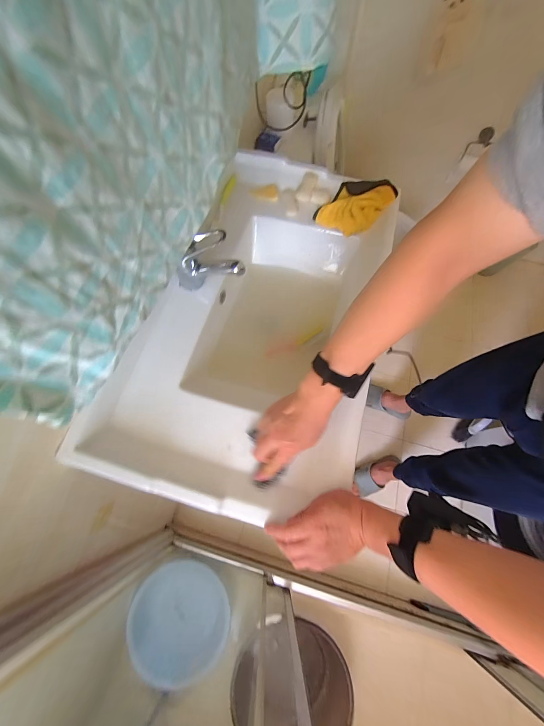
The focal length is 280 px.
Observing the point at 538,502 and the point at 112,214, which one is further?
the point at 538,502

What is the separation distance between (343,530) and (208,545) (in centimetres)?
88.2

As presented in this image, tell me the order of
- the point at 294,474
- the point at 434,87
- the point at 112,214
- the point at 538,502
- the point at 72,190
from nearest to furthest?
the point at 72,190, the point at 112,214, the point at 294,474, the point at 538,502, the point at 434,87

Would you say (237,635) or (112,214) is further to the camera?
(237,635)

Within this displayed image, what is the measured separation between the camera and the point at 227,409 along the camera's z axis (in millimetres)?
520

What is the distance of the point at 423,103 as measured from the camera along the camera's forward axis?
1.19 meters

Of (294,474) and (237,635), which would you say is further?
(237,635)

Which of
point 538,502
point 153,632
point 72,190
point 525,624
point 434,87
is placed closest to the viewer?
point 72,190

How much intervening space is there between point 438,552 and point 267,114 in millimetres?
1040

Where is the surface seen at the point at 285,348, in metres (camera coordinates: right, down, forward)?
(0.033, -0.036, 0.688)

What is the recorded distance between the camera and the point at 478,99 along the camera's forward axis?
121.0 centimetres

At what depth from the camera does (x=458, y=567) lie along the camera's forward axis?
28.4 cm

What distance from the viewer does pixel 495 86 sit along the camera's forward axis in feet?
3.86

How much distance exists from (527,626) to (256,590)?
1000mm

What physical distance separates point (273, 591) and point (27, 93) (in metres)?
1.27

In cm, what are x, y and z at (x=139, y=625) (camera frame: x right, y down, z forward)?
(-47.4, 93.8, 100.0)

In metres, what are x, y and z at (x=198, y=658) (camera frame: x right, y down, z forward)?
(-0.250, 1.006, 0.952)

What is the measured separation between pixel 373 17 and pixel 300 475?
141.6cm

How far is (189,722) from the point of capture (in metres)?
1.01

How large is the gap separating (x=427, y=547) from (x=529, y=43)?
1829mm

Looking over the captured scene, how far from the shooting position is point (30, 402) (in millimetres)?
202

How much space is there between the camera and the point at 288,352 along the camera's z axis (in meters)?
0.69

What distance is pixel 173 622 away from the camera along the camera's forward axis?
41.04 inches
